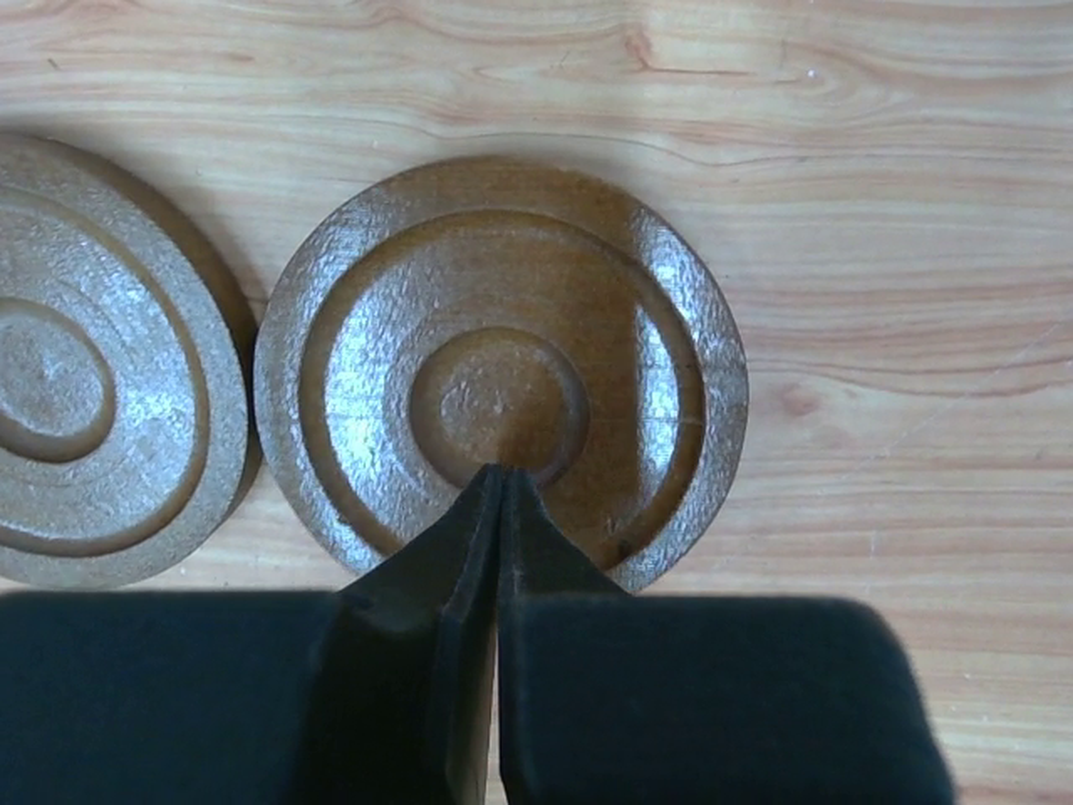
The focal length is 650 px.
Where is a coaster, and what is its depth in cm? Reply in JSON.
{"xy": [490, 309], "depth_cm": 14.0}
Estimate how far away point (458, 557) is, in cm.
9.2
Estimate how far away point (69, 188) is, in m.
0.134
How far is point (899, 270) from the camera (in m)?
0.139
